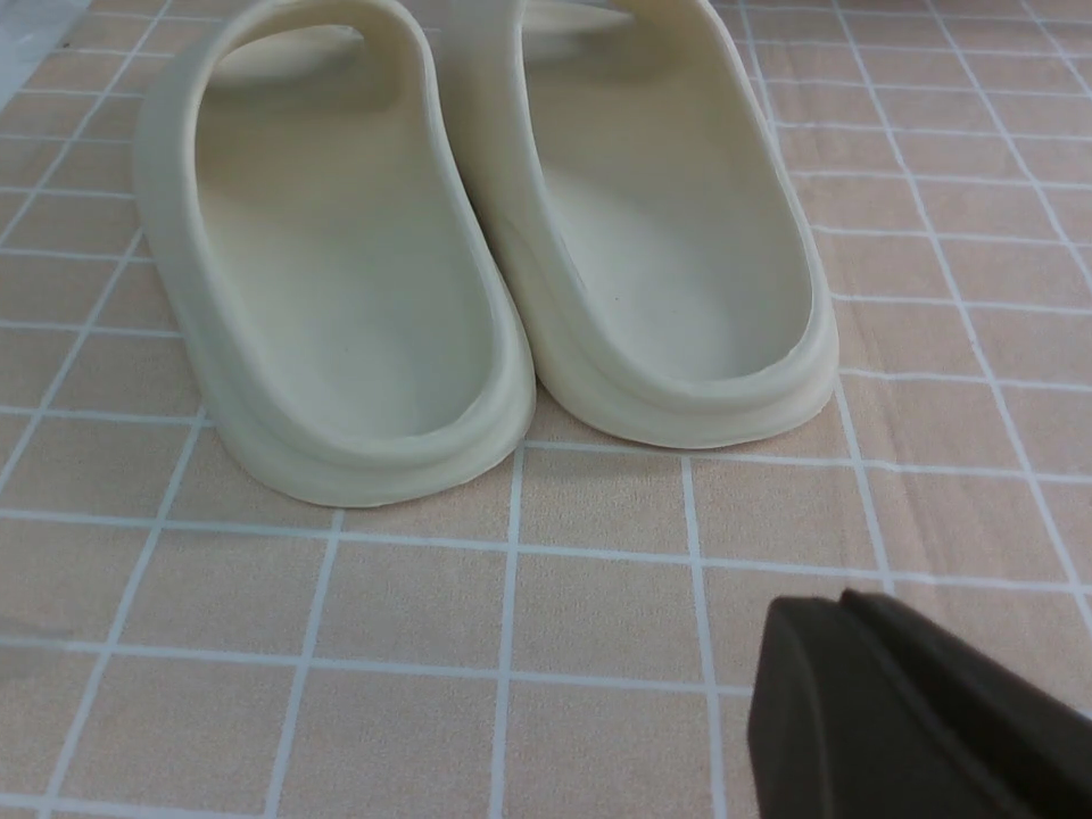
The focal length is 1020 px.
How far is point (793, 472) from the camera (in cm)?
29.1
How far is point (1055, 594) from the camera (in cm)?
26.1
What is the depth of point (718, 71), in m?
0.346
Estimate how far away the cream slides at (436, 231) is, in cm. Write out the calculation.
Real size ≈ 19.8 cm
Edge pixels: (162, 280), (784, 171)
Apparent size = √((784 − 162)² + (280 − 171)²) = 631 px
Distance = focal length × real size ÷ apparent size = 1020 × 19.8 ÷ 631 = 32.0 cm
